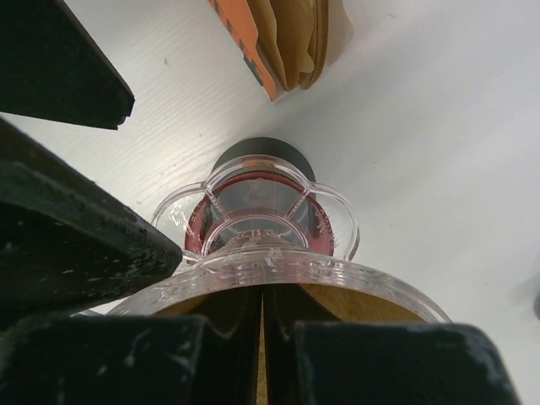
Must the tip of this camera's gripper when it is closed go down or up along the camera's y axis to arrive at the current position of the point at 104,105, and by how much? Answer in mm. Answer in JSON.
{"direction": "up", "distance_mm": 48}

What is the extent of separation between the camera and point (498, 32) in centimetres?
25.3

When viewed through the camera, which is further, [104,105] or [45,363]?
[104,105]

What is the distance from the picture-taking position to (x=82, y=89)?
8.6 centimetres

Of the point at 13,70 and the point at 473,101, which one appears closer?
the point at 13,70

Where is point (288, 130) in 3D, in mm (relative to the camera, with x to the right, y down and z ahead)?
(15, -62, 272)

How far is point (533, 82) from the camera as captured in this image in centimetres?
26.3

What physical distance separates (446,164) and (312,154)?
11.6 cm

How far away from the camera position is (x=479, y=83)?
0.26 m

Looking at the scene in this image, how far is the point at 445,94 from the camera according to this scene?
26.5 cm

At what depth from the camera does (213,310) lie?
77 millimetres

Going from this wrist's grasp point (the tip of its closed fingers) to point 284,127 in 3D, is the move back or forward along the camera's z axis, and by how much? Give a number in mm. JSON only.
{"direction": "forward", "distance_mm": 122}

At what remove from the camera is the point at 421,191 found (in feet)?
0.94

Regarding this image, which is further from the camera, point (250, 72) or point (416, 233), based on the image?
point (416, 233)

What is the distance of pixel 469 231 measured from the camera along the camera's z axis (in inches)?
11.70

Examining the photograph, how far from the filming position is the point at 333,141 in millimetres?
275

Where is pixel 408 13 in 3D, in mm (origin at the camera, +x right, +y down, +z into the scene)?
(106, -146, 249)

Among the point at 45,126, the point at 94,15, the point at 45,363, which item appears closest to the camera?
the point at 45,363

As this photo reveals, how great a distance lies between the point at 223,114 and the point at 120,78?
181 millimetres

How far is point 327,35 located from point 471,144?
0.539 ft

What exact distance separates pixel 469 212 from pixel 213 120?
23.8cm

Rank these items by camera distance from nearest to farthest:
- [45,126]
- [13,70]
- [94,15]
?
1. [13,70]
2. [94,15]
3. [45,126]

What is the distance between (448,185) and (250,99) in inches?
7.28

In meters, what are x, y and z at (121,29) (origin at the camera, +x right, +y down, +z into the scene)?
(-0.113, -0.134, 0.251)

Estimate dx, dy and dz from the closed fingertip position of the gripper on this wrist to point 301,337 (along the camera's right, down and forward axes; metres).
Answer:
(0.007, -0.007, -0.116)

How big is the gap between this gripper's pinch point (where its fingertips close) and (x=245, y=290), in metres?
0.06

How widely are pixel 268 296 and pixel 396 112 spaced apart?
0.762 ft
